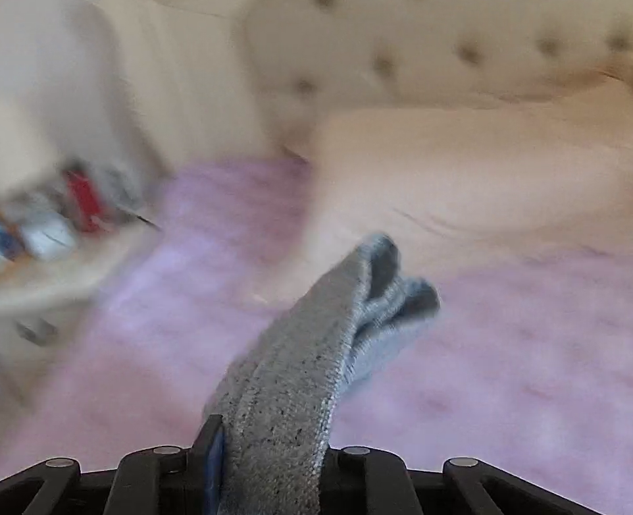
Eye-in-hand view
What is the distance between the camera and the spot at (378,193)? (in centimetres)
60.0 centimetres.
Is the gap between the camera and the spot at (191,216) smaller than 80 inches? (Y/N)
Y.
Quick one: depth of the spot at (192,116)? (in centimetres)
101.6 centimetres.
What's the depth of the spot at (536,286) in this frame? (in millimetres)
498 millimetres.
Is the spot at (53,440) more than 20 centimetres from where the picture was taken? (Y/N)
Y.
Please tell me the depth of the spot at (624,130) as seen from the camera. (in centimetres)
56.2 centimetres.
